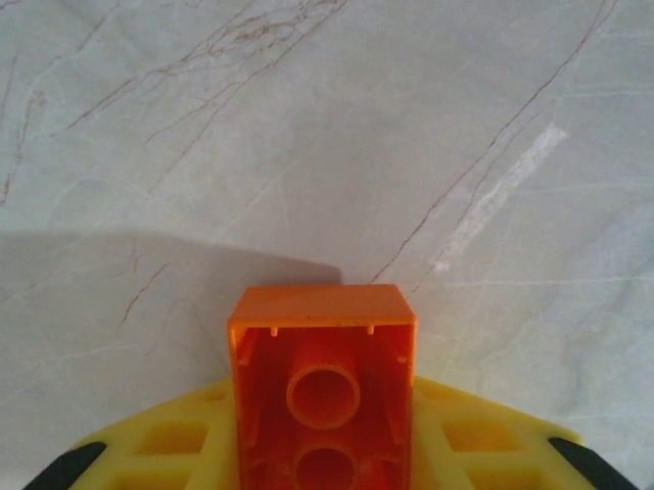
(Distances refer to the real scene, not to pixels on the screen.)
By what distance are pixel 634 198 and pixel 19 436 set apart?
15.0 centimetres

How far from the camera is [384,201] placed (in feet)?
0.276

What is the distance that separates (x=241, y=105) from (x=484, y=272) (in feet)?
0.204

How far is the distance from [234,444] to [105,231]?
52 millimetres

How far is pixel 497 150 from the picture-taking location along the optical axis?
0.082m

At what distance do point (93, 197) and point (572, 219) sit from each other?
10.2 centimetres

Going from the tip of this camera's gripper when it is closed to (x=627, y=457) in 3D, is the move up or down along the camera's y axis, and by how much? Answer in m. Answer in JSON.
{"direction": "down", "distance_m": 0.017}

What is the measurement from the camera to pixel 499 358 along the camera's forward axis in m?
0.092

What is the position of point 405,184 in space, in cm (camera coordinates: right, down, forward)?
(1.7, -1.3, 8.3)

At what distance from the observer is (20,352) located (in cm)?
9.1

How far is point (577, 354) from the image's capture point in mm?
92

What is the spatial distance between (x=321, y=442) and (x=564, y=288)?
0.204ft

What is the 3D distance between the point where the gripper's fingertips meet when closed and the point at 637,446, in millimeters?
78

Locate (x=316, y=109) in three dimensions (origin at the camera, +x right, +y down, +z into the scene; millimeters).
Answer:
(-1, -27, 80)

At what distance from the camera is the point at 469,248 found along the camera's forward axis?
86mm

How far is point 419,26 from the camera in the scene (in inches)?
3.03

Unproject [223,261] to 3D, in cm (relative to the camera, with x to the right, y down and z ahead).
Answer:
(-2.1, 0.3, 8.7)

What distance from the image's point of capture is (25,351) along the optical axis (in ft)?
0.298

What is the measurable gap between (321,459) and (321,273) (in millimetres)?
37

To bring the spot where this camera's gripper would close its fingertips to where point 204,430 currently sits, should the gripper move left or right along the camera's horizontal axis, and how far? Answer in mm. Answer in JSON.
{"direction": "left", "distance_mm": 21}

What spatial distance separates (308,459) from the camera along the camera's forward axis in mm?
78

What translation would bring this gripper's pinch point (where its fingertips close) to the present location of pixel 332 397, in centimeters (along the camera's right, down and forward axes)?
(0.1, -0.6, -1.6)
